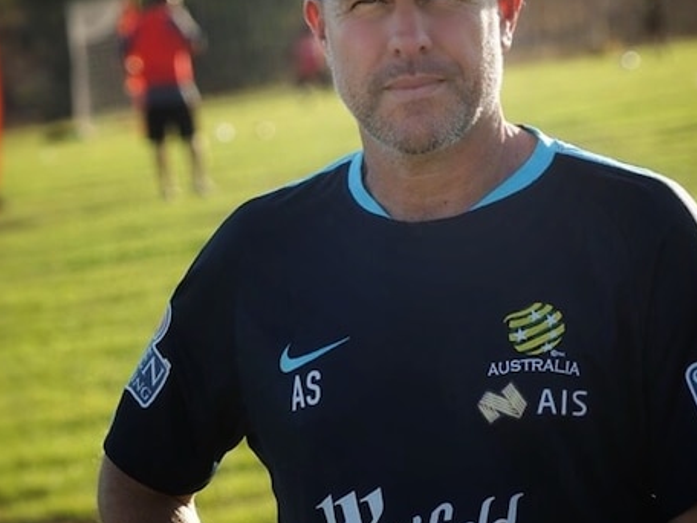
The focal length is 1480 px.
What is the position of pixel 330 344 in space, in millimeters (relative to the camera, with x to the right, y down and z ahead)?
(-30, 142, 2520)

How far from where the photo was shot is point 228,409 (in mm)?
2742

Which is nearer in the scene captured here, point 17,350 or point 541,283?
point 541,283

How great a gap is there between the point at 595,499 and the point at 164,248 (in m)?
10.1

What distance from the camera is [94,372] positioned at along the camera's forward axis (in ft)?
30.5

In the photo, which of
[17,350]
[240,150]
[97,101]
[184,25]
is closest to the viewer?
[17,350]

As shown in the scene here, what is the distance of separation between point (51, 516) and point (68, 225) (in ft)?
30.3

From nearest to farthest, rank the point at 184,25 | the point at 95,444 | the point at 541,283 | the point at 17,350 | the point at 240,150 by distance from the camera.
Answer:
the point at 541,283 < the point at 95,444 < the point at 17,350 < the point at 184,25 < the point at 240,150

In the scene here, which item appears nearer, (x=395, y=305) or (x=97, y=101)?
(x=395, y=305)

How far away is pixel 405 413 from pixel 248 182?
13549 millimetres

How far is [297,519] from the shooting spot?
8.34 feet

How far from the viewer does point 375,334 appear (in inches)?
98.2

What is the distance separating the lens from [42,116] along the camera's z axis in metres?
33.9

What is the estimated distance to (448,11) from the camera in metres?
2.52

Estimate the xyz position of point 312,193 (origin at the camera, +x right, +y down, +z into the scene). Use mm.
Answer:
(-65, -123, 2685)

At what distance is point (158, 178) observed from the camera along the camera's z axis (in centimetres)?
1824

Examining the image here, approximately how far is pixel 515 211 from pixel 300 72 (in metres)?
16.7

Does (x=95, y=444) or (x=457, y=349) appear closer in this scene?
(x=457, y=349)

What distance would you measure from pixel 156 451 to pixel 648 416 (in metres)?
0.92

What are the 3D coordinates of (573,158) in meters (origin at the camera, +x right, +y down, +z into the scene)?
(0.38, -0.17, 2.49)

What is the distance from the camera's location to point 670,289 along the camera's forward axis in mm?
2303

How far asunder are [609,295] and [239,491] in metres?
4.59

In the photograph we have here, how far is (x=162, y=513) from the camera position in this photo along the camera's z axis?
2781 millimetres
